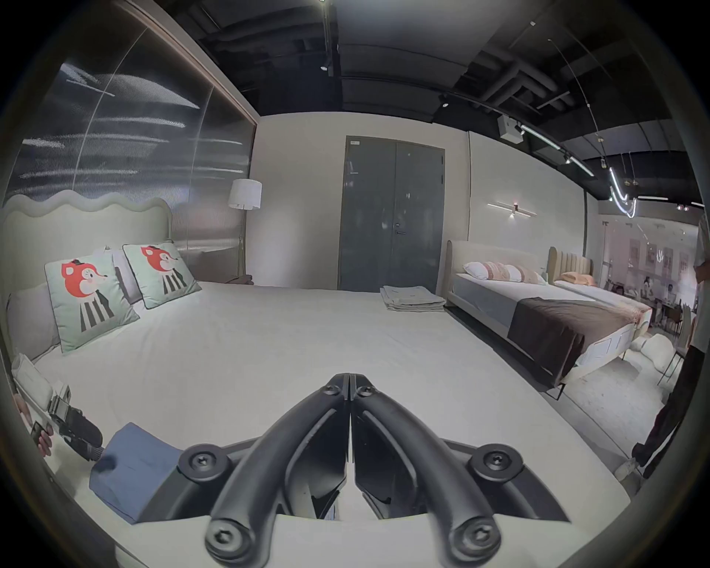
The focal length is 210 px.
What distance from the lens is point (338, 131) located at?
2.451m

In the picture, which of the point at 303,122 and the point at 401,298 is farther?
the point at 303,122

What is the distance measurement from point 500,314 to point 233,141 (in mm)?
3571

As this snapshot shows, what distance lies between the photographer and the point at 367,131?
2456 millimetres

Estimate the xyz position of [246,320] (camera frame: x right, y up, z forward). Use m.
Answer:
(-0.421, -0.138, 0.736)

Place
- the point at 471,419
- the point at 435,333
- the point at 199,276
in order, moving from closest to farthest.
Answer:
the point at 471,419 < the point at 435,333 < the point at 199,276

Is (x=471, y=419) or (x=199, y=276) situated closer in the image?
(x=471, y=419)

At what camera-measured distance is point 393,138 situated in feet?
8.154

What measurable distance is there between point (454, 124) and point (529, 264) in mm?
2533

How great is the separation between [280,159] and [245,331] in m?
2.762

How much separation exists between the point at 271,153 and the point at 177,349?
2980 mm

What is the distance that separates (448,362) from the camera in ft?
1.791

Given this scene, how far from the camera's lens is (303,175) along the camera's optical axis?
8.448ft

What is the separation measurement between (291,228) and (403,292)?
2.094 meters

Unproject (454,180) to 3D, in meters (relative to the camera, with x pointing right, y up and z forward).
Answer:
(1.467, 1.543, 2.621)

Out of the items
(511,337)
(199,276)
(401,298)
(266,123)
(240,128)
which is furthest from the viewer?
(266,123)

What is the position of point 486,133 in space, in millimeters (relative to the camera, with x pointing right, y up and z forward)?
(2194, 2534, 2436)

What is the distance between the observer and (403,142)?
2500 mm

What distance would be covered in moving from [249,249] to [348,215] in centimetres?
147.4

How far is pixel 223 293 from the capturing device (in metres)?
1.059

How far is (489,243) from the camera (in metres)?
2.791

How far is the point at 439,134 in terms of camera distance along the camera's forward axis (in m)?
2.467

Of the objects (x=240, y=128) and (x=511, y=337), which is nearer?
(x=511, y=337)
